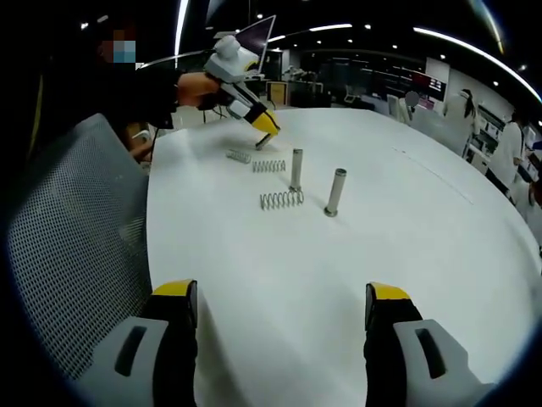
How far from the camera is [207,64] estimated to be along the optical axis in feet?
0.686

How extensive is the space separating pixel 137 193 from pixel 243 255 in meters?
0.225

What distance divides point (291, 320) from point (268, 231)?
95 mm

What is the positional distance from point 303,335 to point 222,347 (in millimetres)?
62

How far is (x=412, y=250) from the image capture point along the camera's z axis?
163mm

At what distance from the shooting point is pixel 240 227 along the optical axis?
0.191m

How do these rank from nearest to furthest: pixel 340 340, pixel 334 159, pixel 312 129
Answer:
pixel 340 340, pixel 334 159, pixel 312 129

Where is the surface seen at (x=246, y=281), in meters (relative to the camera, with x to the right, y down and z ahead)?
(-0.027, 0.064, 0.144)

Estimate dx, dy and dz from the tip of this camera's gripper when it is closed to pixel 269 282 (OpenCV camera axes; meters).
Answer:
(-0.011, 0.003, 0.018)

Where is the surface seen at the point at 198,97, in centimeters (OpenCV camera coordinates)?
(-14.1, -19.4, 25.5)

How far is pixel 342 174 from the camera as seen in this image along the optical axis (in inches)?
6.71

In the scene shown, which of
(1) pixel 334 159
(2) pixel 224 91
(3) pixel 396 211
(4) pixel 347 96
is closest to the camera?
(3) pixel 396 211

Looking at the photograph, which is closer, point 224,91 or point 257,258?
point 257,258

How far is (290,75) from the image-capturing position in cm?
414.2

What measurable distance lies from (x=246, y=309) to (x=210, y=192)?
166 millimetres

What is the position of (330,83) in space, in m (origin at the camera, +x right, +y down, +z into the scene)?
(1.441, -3.347, 3.877)

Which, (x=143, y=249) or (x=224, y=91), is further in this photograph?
(x=224, y=91)

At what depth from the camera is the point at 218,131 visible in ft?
1.478

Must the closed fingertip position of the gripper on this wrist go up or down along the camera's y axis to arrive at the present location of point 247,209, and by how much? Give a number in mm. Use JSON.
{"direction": "up", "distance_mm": 59}

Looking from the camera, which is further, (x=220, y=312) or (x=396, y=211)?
(x=396, y=211)

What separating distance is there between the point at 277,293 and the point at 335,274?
0.056 m

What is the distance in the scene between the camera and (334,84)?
3.830 metres

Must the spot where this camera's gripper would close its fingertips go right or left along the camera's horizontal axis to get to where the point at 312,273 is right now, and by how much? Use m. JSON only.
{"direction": "right", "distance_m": 0.027}

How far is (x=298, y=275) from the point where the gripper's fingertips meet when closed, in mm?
29

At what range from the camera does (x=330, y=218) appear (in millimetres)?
203

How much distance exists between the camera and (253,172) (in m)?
0.279

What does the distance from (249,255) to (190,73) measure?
1.025 feet
